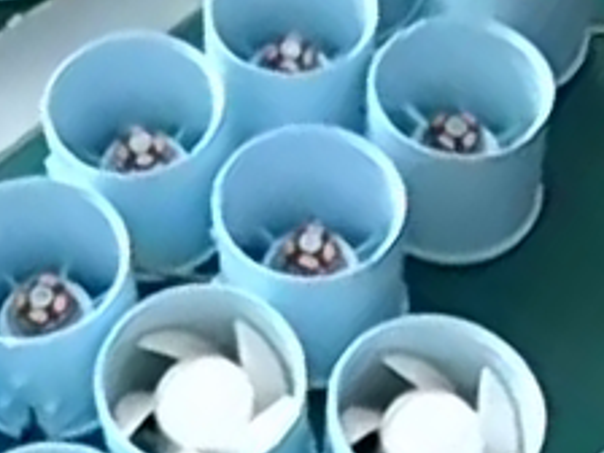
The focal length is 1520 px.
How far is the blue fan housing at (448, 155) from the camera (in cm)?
44.8
